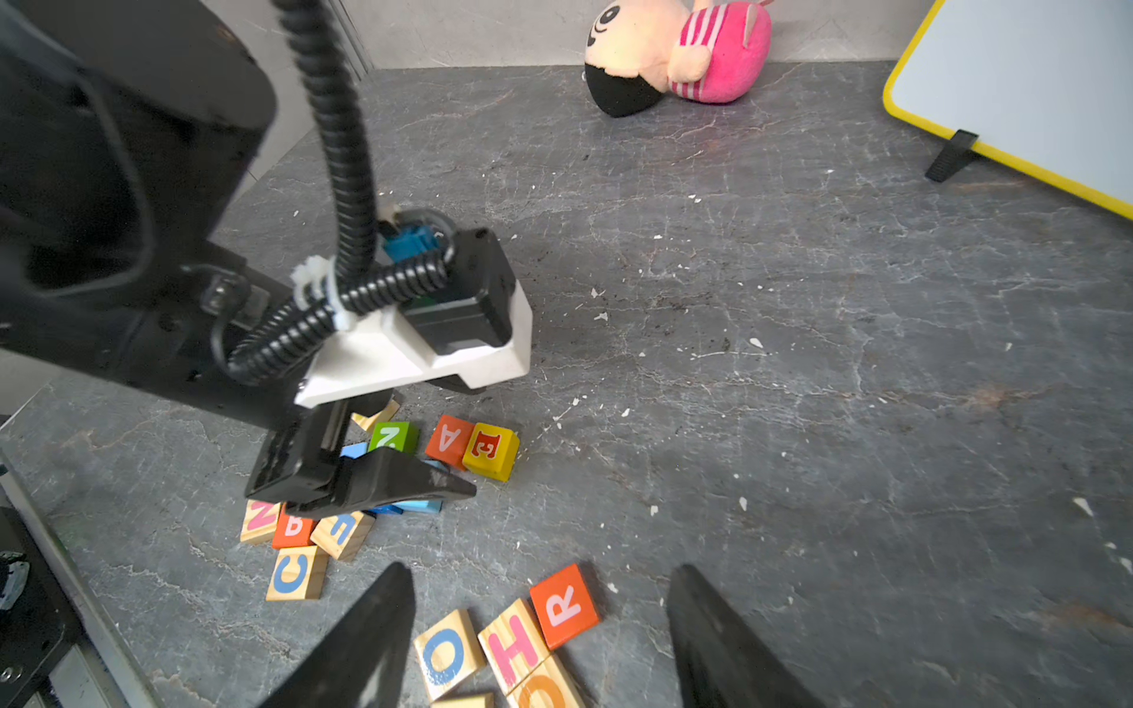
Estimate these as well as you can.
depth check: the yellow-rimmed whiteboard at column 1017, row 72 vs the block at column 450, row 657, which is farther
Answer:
the yellow-rimmed whiteboard
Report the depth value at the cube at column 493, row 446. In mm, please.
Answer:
Maybe 267 millimeters.
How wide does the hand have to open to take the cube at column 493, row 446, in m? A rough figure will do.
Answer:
My estimate is 0.03 meters.
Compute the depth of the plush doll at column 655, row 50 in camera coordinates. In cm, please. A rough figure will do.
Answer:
38 centimeters from the camera.
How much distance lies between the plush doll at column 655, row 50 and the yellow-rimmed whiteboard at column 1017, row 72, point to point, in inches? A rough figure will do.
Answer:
Close to 10 inches.
